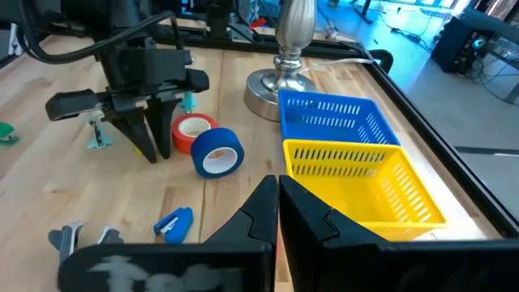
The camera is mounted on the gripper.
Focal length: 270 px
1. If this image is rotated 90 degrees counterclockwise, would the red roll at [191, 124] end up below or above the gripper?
below
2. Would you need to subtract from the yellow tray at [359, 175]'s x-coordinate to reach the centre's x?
yes
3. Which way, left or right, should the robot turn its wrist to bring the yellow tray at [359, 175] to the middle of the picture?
right
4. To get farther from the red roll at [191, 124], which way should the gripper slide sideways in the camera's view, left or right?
right
